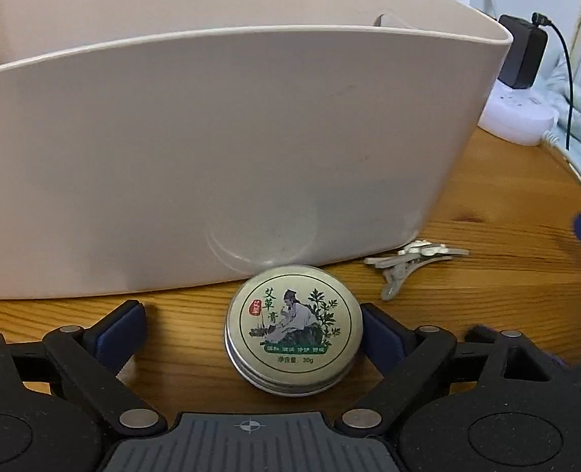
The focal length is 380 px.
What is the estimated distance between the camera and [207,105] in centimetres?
8.8

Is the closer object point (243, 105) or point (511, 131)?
point (243, 105)

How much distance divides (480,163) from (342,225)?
0.179 m

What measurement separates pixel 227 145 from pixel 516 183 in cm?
24.6

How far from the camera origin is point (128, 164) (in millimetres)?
96

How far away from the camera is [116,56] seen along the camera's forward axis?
2.74 inches

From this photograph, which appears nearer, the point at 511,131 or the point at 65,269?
the point at 65,269

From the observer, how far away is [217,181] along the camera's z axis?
0.110m

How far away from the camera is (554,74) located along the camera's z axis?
1.851 feet

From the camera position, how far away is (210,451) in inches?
2.11

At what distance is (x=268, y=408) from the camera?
13.0cm

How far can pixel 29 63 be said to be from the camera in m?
0.063

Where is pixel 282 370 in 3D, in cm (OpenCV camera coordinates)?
(-0.2, 4.5, 12.2)

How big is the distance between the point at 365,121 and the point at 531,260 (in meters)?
0.168

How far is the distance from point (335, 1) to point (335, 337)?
0.771 feet

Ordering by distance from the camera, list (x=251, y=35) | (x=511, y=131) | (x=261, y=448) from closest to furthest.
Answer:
(x=261, y=448) → (x=251, y=35) → (x=511, y=131)

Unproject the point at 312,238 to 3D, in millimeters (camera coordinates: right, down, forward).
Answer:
(9, 1, 150)

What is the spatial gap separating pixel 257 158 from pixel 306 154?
1.5 centimetres

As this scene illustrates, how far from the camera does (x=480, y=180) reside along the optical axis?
24.9cm

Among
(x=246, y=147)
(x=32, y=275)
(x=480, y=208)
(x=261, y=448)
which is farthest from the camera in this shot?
(x=480, y=208)

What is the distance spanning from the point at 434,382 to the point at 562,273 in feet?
0.596

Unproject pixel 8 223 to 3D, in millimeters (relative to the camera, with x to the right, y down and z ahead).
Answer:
(-93, -3, 100)
